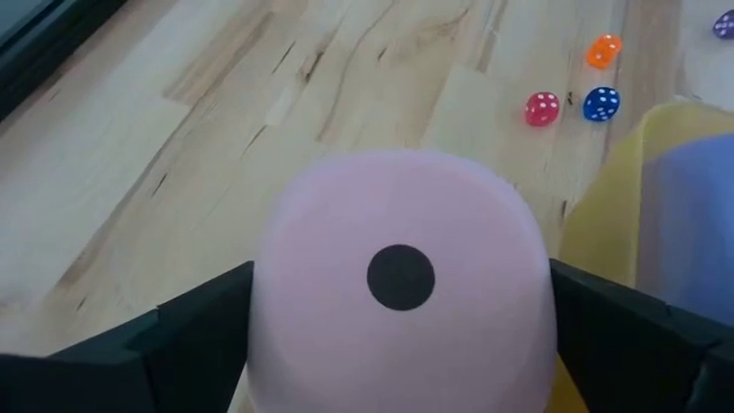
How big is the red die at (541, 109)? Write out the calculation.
True size ≈ 1.8 cm
Endpoints: (541, 92), (541, 125)
Size in the image = 125 - 92 = 33 px
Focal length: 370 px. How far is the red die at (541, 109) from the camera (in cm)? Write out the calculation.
Distance from the camera = focal length × true size / size in the image = 370 × 1.8 / 33 = 20.2 cm
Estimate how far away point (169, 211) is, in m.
0.19
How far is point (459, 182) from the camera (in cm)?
9.9
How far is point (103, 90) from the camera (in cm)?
22.0
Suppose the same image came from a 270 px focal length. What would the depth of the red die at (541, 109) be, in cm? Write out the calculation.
Distance from the camera = focal length × true size / size in the image = 270 × 1.8 / 33 = 14.7 cm
